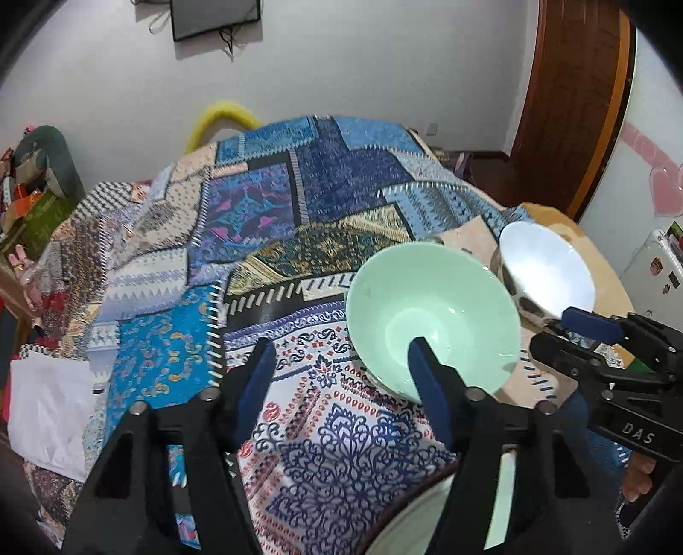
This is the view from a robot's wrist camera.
Seen from the camera, the white bowl at pixel column 547, row 269 lies at a depth of 26.2 cm.
From where the picture was taken, the mint green bowl at pixel column 431, row 316 is about 22.9 cm away.
Between the point at column 258, row 158 and the point at column 162, row 211, the one that lies farther from the camera is the point at column 258, row 158.
The patchwork cloth at pixel column 265, row 222 has a depth from the camera of 41.9 cm.
